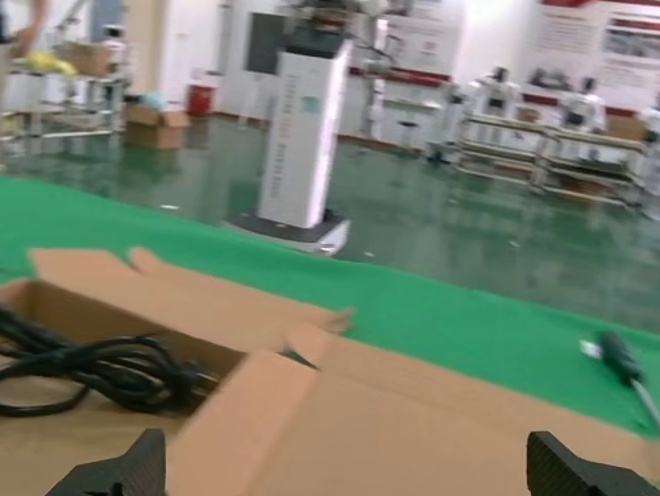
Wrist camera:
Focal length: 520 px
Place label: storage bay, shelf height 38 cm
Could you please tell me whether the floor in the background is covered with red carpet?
No, the floor in the background is smooth and green.
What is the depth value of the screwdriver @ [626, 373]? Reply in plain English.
Its depth is about 0.58 m.
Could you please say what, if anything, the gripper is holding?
Nothing; it appears empty.
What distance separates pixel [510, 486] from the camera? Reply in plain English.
I'd estimate 0.32 m.
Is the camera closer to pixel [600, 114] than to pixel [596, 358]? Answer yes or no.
No.
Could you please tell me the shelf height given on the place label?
The shelf height on the label is 38 cm.
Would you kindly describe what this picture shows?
An open cardboard box with a black cable inside sits on a green-covered table beside a screwdriver, with a blurry room of robotic equipment, shelves and wall posters behind it.
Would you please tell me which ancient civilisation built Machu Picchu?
The Inca
